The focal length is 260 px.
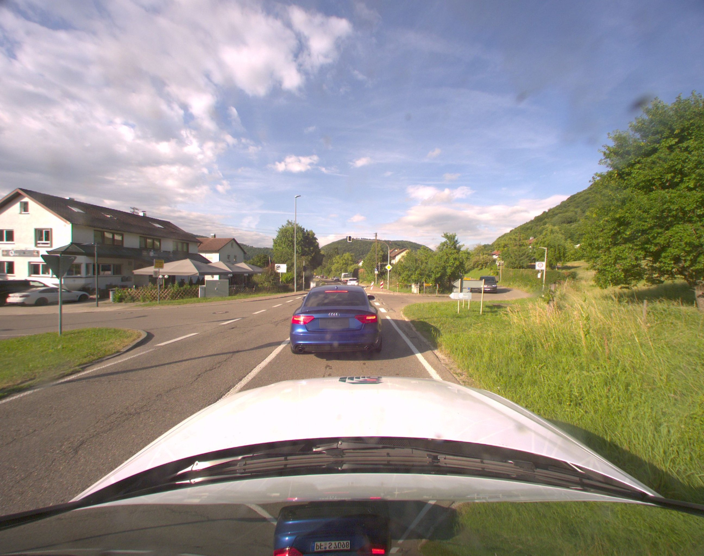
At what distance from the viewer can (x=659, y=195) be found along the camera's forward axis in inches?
331

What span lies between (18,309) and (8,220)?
1366 centimetres

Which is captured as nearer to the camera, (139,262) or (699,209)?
(699,209)

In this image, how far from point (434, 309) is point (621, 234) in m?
7.29

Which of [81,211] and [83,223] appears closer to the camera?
[83,223]

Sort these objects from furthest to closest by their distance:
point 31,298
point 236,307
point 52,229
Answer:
point 52,229
point 31,298
point 236,307

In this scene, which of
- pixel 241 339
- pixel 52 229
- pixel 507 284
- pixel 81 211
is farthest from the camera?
pixel 507 284

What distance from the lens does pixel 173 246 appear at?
3606 cm

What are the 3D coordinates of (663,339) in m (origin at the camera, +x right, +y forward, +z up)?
(5.70, 4.90, -1.15)

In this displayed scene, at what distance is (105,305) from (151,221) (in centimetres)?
2083

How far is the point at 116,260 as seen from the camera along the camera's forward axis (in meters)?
28.5

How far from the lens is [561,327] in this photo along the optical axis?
20.2 feet

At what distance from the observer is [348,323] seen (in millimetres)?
4806

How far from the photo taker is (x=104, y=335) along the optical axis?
7.83 m

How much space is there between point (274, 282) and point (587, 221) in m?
26.3

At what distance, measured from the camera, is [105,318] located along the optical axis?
13061 millimetres

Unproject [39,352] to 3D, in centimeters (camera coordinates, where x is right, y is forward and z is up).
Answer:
(-783, 650, -185)

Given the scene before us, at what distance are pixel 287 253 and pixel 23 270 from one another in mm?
35634

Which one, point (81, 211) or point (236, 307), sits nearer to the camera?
point (236, 307)

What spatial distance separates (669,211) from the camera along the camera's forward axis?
8655 millimetres

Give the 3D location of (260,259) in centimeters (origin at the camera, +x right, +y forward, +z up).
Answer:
(-1785, 4872, 300)

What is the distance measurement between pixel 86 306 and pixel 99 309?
414 cm

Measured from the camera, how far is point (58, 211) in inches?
976
